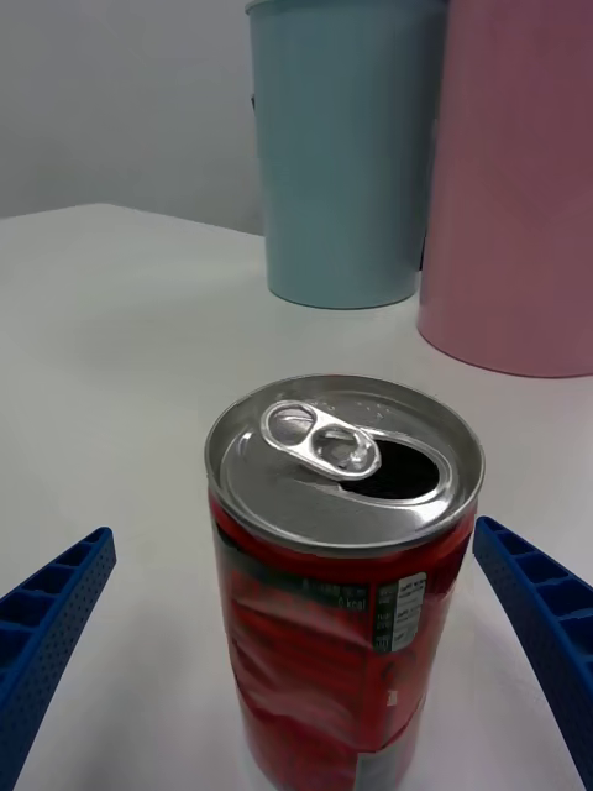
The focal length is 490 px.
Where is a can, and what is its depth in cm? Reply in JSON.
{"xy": [341, 581], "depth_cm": 7.6}
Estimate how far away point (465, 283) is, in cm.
31.7
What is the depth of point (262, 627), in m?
0.090
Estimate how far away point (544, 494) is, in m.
0.226
